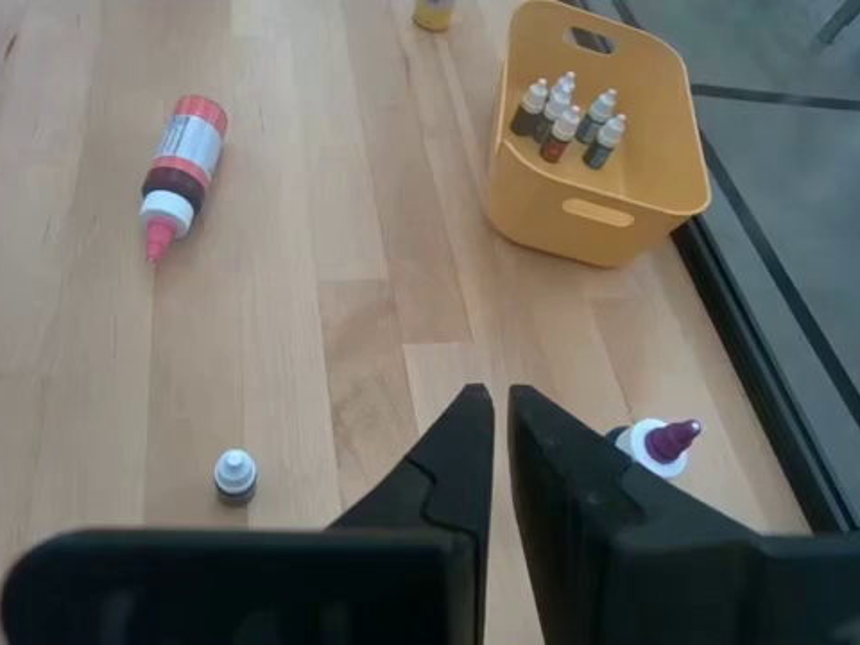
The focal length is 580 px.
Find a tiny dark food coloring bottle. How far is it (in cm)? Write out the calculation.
Position in the image: (531, 106)
Opposite edges: (518, 136), (542, 80)
Apparent size = sqrt((542 - 518)^2 + (136 - 80)^2) = 61 px
True size ≈ 4.7 cm
Depth = focal length * true size / apparent size = 580 * 4.7 / 61 = 44.7 cm
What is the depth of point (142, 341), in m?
0.316
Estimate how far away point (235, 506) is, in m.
0.283
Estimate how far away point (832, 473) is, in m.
0.372
